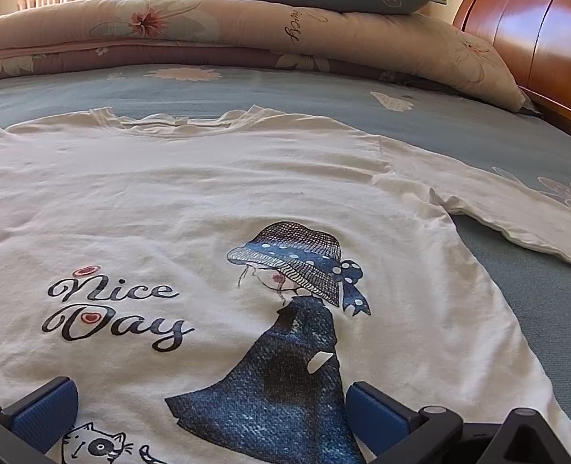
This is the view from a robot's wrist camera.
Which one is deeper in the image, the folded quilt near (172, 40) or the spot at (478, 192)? folded quilt near (172, 40)
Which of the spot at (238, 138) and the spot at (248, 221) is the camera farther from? spot at (238, 138)
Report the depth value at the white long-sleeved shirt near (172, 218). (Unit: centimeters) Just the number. 25.3
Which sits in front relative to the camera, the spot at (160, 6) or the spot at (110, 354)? spot at (110, 354)
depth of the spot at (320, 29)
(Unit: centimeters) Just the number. 84.6
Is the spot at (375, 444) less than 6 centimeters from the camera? nope
